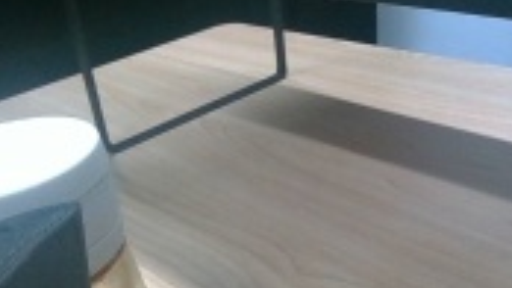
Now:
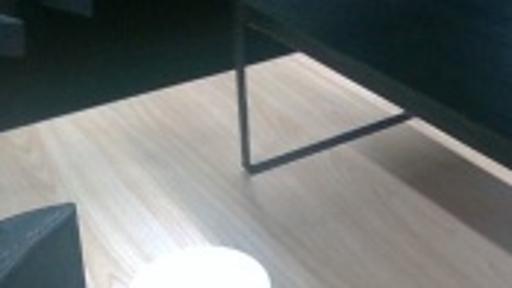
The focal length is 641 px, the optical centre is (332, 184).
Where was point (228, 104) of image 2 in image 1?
[79, 99]
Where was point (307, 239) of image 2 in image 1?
[185, 199]
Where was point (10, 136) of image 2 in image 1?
out of view
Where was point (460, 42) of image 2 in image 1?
out of view
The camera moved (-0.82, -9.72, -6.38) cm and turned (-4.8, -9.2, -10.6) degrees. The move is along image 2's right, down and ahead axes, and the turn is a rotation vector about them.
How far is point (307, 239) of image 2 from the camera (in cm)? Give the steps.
In image 1: (185, 199)
Lens distortion: small
Corrected for the turn = (185, 199) rotated by (4.8, 9.2, 10.6) degrees = (294, 128)
Parallax in y = 128 − 239 = -111 px
Pixels from centre = 128 − 184 = -56 px
Depth = (focal length × move down − pixels from centre × move ahead) / parallax = (641 × (-9.72) − (-56) × (-6.38)) / (-111) = (-6230.52 − 357.28) / (-111) = -6587.8 / (-111) = 59.3 cm
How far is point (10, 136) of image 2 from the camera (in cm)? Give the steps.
In image 1: out of view, so can't triangulate
Depth by eye ≈ 75.7 cm
